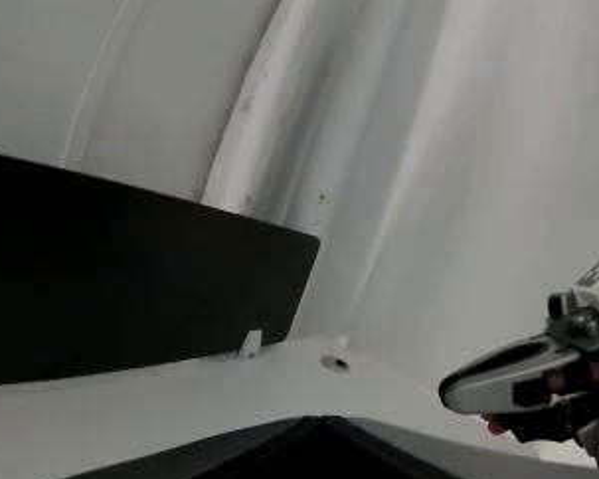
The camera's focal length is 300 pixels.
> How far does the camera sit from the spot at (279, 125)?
Looks like 54.6 cm.
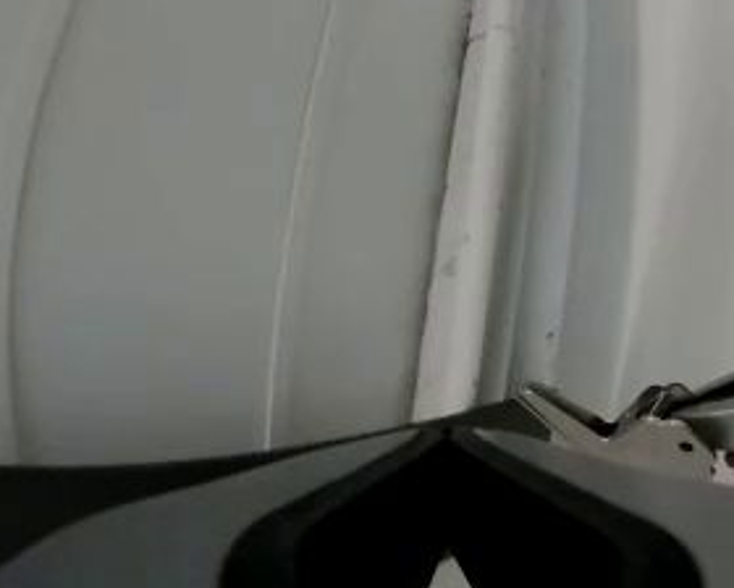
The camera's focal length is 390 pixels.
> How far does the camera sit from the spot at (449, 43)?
Looks like 55.0 cm.
